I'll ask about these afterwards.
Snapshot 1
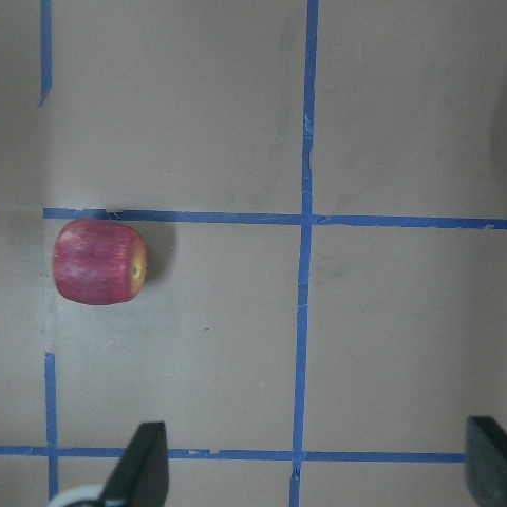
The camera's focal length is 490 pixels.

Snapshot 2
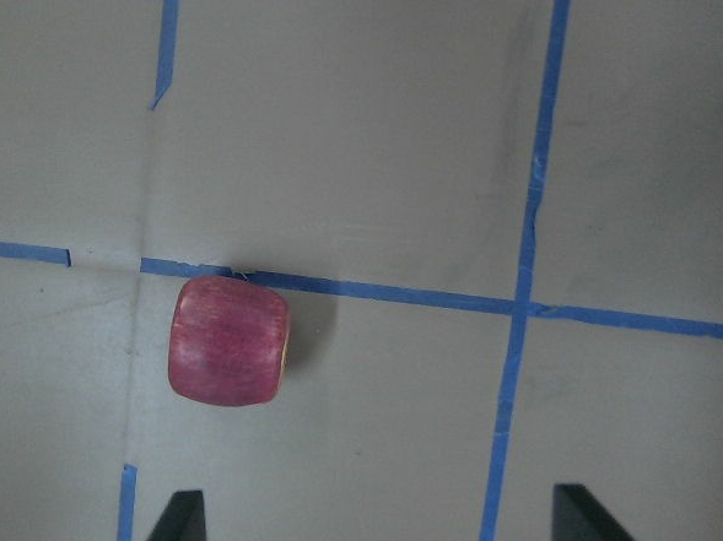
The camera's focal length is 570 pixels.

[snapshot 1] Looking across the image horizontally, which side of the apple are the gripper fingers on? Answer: right
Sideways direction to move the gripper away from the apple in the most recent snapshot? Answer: right
